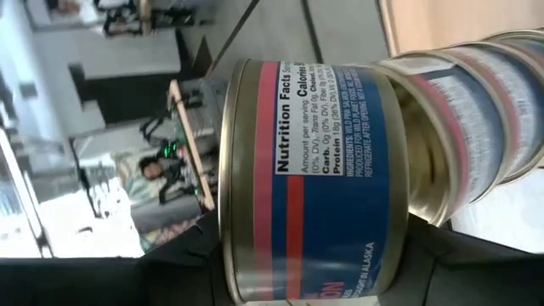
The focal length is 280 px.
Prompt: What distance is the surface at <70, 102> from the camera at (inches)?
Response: 130.1

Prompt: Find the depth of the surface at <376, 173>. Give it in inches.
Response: 2.7

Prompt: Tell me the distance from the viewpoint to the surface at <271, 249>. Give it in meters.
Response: 0.068

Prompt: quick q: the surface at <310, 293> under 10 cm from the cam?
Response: Yes.

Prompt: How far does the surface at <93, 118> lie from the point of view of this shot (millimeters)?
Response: 3406

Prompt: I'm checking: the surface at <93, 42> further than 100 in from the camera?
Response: Yes.

